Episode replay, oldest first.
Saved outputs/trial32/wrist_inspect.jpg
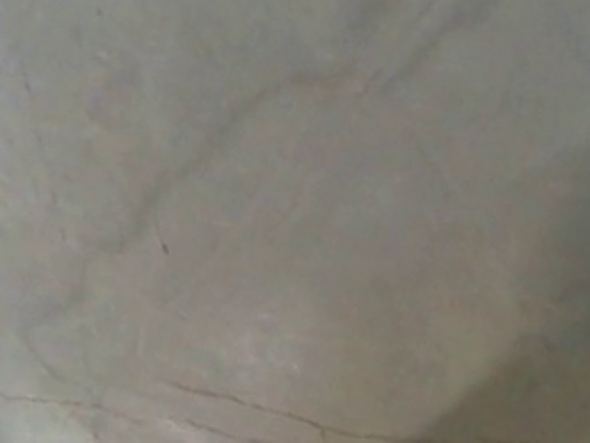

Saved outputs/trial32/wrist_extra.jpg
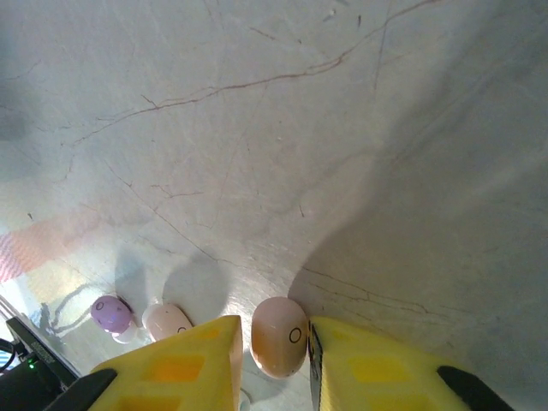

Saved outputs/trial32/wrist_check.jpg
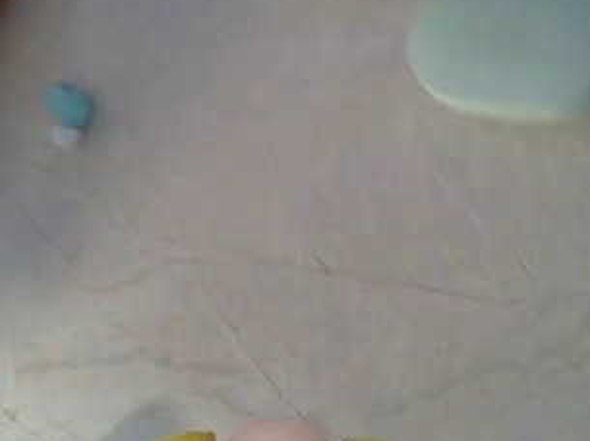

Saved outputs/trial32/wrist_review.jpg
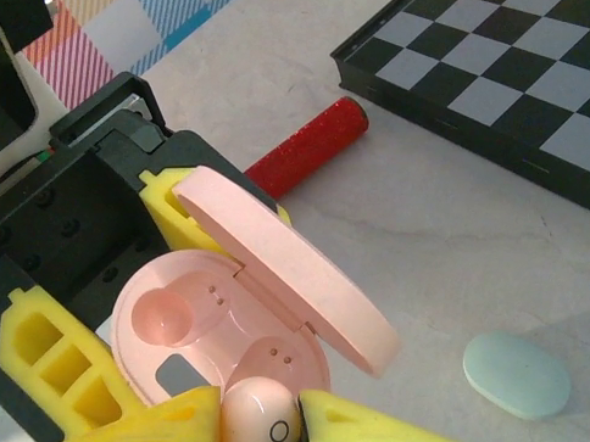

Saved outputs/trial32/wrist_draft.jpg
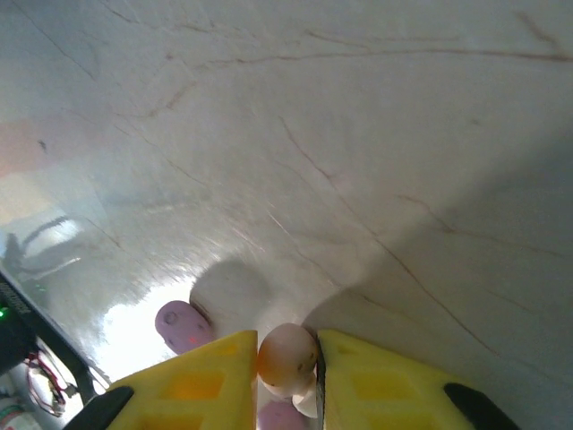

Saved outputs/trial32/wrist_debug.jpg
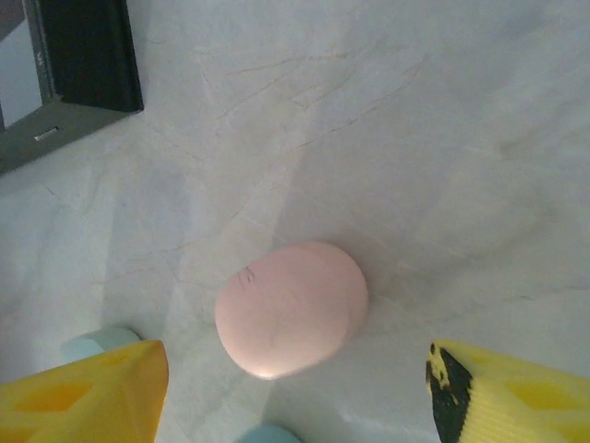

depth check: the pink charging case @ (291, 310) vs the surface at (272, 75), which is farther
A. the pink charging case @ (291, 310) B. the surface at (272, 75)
B
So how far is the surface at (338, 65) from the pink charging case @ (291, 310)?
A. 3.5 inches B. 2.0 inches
A
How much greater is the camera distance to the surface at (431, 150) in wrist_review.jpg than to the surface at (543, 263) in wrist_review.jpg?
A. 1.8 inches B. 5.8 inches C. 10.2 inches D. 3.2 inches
D
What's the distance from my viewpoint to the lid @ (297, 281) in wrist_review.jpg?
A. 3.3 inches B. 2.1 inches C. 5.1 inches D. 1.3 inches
A
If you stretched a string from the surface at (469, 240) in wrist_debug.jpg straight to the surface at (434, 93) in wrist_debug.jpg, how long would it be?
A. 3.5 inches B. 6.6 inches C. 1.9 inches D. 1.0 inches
C
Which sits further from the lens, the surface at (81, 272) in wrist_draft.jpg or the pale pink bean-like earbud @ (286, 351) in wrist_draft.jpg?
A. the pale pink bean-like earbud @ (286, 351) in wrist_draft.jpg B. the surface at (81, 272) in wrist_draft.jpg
B
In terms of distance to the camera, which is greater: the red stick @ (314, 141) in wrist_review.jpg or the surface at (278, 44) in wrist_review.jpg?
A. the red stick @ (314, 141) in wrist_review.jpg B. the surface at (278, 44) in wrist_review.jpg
B
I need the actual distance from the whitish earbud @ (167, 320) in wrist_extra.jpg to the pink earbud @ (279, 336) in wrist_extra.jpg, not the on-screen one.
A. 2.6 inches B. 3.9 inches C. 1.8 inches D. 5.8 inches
A
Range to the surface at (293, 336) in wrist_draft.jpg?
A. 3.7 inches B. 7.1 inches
A
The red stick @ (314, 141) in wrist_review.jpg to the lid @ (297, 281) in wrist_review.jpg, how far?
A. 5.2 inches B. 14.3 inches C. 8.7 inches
B
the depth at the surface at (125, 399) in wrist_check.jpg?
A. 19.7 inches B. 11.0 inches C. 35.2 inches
B
